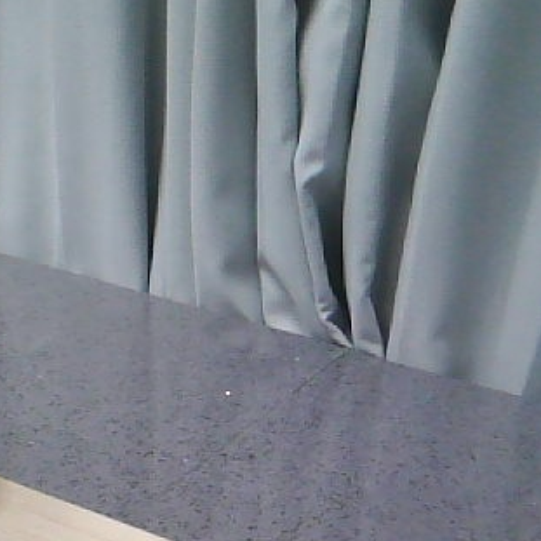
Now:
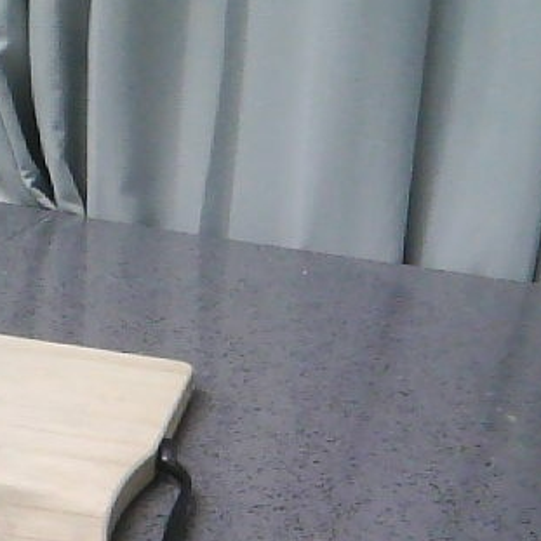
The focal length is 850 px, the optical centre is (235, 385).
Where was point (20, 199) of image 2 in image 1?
[311, 331]
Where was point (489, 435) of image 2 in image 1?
out of view
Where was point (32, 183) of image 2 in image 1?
[328, 317]
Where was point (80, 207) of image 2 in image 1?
[380, 348]
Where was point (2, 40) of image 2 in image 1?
[317, 164]
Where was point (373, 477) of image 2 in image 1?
out of view
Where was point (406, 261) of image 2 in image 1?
out of view
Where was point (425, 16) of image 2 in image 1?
out of view
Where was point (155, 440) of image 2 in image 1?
out of view
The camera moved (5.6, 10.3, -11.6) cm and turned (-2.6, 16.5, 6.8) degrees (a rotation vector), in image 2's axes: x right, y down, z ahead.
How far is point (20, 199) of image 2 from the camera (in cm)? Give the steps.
Same point in image 1: (311, 331)
Lens distortion: small
Without the rotation = (311, 331) rotated by (2.6, -16.5, -6.8) degrees = (55, 297)
Shift in y = 297 - 199 = 98 px
Pixels from centre = 297 - 385 = -88 px
Depth = (focal length * move down - pixels from centre * move ahead) / shift = (850 * 10.3 - (-88) * (-11.6)) / 98 = (8755 - 1020.8) / 98 = 7734.2 / 98 = 78.9 cm
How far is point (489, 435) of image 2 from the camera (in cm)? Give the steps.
Same point in image 1: out of view, so can't triangulate
Depth: about 47.5 cm
